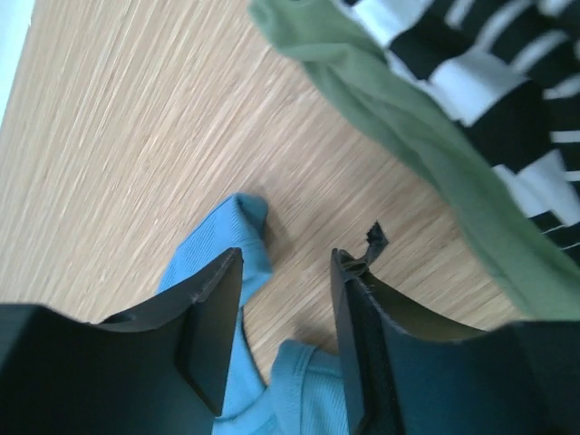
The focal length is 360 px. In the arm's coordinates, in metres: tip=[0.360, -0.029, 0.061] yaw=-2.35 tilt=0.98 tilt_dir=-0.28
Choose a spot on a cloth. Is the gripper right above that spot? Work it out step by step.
Cloth: at (343, 61)
Going straight down, the gripper lands at: (339, 246)
Error right in the picture ≈ 0.023 m
Error up in the picture ≈ 0.078 m
Picture right, in the arm's axes = (cos(yaw), sin(yaw)) = (cos(-2.35), sin(-2.35)) = (-0.703, -0.711)
Picture up, in the arm's axes = (-sin(yaw), cos(yaw)) = (0.711, -0.703)
Move = error right * picture right + error up * picture up = 0.023 * (-0.703, -0.711) + 0.078 * (0.711, -0.703) = (0.039, -0.071) m
Target = tip + move = (0.360, -0.029) + (0.039, -0.071) = (0.399, -0.100) m
Length of the move = sqrt(0.039^2 + (-0.071)^2) = 0.081 m
Lined up (within 0.02 m)? 0.081 >= 0.02, so no
